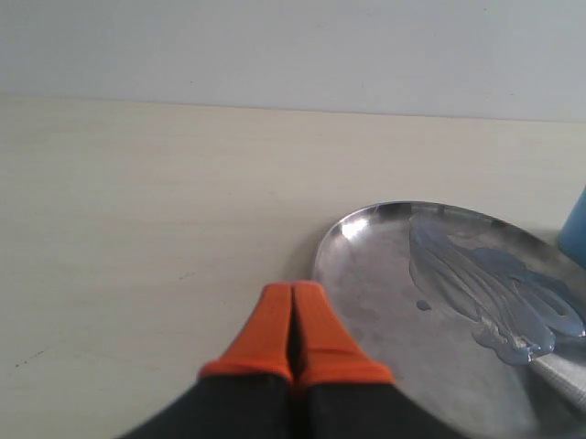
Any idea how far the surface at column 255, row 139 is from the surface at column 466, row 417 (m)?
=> about 0.399m
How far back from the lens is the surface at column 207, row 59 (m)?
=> about 0.623m
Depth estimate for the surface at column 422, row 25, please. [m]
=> about 0.637m
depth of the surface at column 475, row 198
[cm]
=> about 51.7cm
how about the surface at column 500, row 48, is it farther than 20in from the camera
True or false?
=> true
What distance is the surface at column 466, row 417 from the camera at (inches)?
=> about 11.2in
